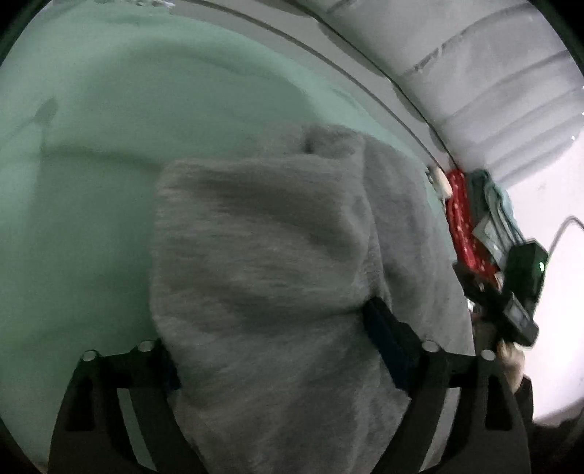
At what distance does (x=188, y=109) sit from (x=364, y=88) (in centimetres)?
32.7

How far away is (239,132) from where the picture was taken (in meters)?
0.149

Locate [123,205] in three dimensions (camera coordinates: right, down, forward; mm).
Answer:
(-84, -18, 92)

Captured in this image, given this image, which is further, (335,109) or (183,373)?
(335,109)

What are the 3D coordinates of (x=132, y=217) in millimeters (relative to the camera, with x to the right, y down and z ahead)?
(-78, -12, 94)

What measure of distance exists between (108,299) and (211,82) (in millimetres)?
179

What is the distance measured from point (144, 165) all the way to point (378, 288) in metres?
0.147

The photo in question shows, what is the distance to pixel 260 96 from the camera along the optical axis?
0.175 metres

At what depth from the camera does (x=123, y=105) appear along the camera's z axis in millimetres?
99

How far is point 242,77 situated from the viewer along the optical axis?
0.562 feet

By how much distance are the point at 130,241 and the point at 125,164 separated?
0.151 ft

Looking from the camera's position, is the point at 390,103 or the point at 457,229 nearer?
the point at 390,103

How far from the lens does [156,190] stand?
0.346ft

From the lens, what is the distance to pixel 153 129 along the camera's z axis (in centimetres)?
11.2

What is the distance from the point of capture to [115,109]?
9.5cm

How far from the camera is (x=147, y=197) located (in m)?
0.101

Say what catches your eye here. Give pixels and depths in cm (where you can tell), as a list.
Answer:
- grey fleece garment [263, 263]
- green bed sheet [91, 164]
- red dotted cloth [464, 226]: 50.8 cm

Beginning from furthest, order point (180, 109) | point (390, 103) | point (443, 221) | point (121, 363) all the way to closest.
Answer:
point (443, 221), point (390, 103), point (180, 109), point (121, 363)
